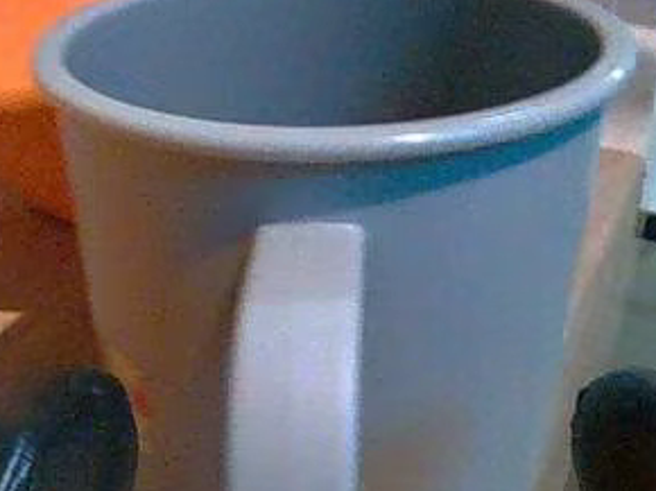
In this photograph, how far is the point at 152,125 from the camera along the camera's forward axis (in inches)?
4.33

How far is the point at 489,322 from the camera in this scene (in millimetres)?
124

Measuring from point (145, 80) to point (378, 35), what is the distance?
45 mm

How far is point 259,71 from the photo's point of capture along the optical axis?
171mm

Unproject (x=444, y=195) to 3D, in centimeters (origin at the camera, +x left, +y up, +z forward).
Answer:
(-1.4, 0.6, 11.1)

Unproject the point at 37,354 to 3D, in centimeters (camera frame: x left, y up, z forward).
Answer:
(6.4, -2.4, 20.1)

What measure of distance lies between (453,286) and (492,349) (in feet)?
0.049

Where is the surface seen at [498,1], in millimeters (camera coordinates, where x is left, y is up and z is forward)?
(-29, 42, 165)

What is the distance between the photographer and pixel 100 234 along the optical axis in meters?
0.129

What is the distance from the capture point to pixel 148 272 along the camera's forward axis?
12.4 cm

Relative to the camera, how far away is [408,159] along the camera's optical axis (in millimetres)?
107

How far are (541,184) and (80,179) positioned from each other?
0.203ft

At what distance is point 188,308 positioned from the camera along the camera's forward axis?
0.122 metres

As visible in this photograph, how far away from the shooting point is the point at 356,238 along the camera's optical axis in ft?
0.357

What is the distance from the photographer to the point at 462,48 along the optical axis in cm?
17.0
